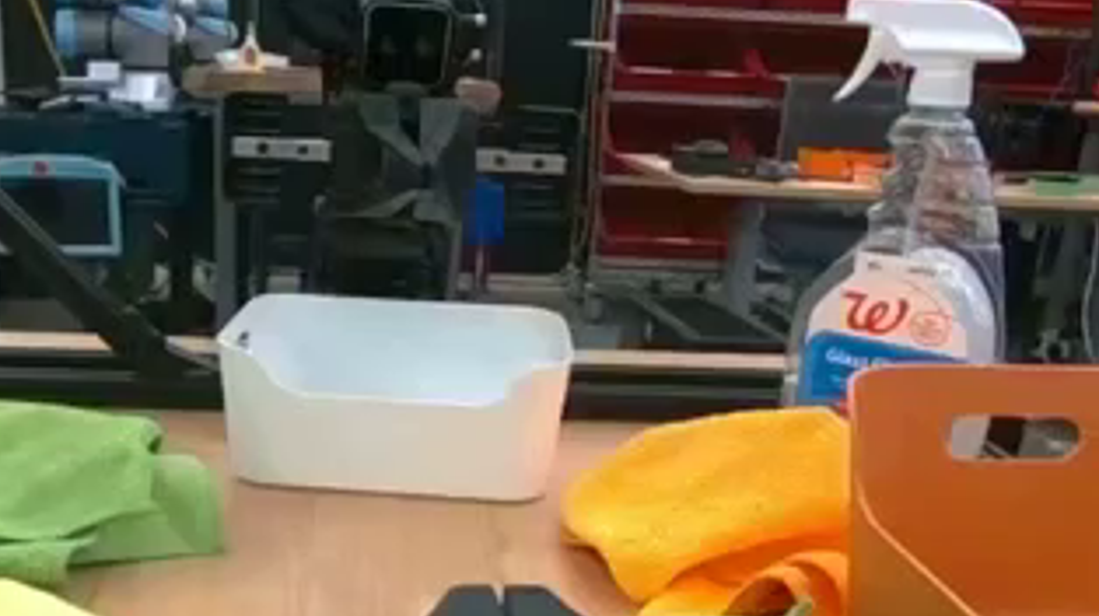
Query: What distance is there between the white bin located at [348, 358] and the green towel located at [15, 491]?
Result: roughly 24 cm
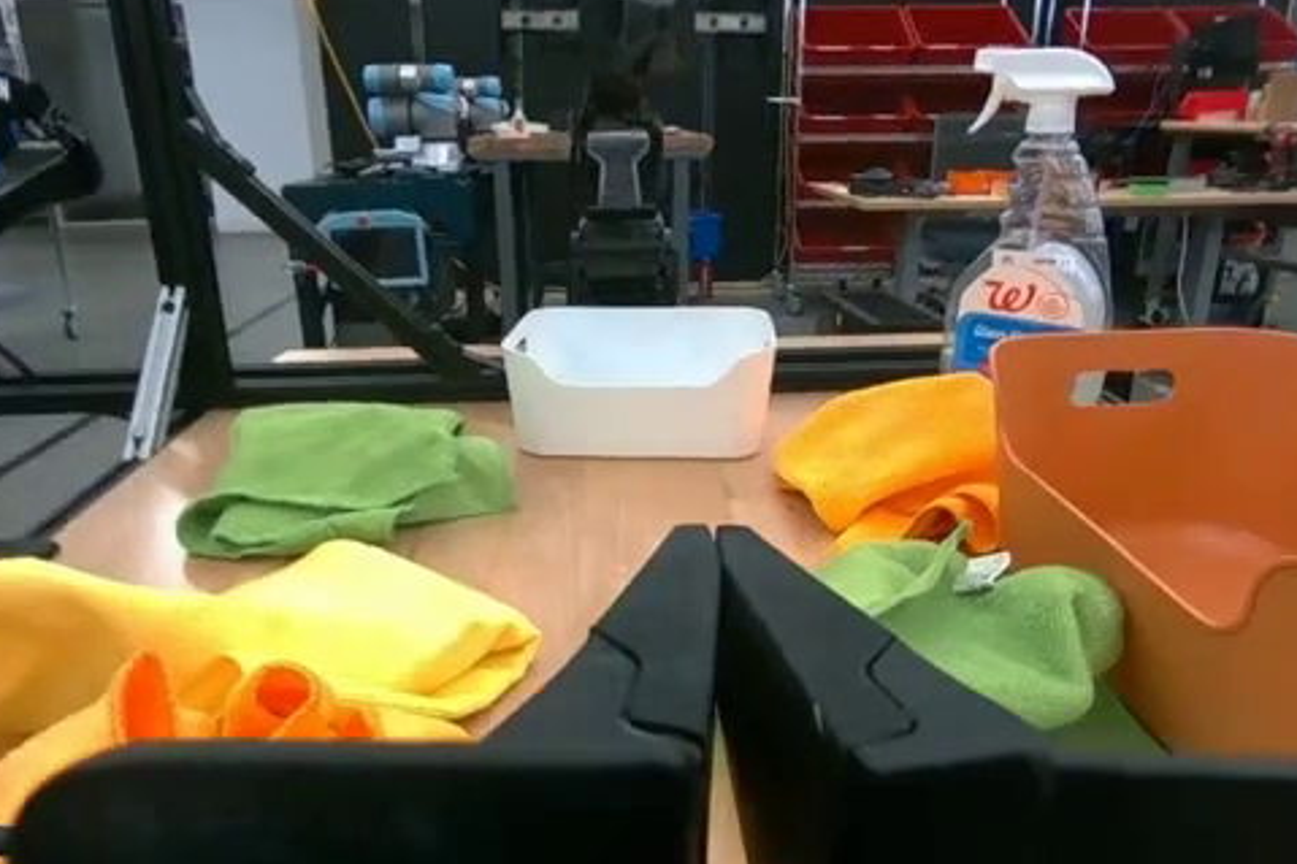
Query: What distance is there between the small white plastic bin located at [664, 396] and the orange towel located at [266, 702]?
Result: roughly 37 cm
